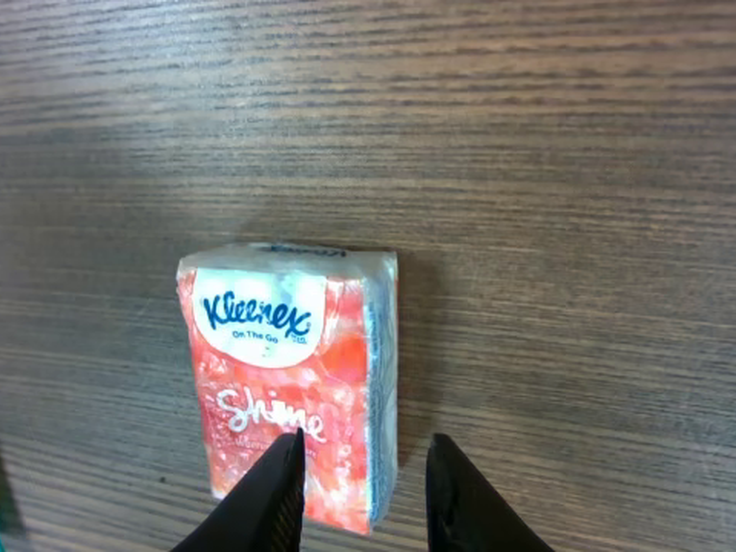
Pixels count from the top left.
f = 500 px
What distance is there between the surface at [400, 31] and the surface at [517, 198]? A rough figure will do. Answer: They're about 5 cm apart.
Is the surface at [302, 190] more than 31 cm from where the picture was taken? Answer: no
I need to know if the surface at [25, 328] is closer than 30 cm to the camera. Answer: yes
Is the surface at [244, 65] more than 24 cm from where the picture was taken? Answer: no
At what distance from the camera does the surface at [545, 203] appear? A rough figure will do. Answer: That's 12 cm.
